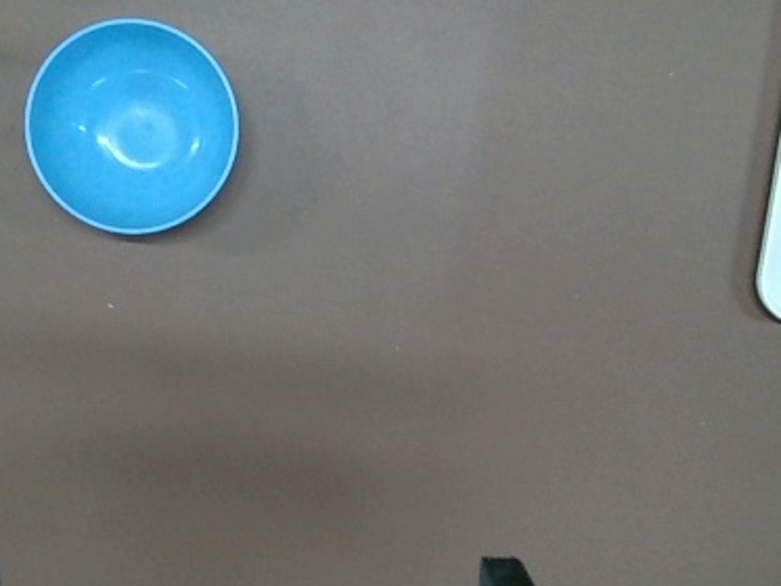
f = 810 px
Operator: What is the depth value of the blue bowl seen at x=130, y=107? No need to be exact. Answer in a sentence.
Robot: It's 55 cm away.
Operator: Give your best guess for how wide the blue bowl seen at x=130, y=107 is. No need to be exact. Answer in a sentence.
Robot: I'd estimate 13 cm.
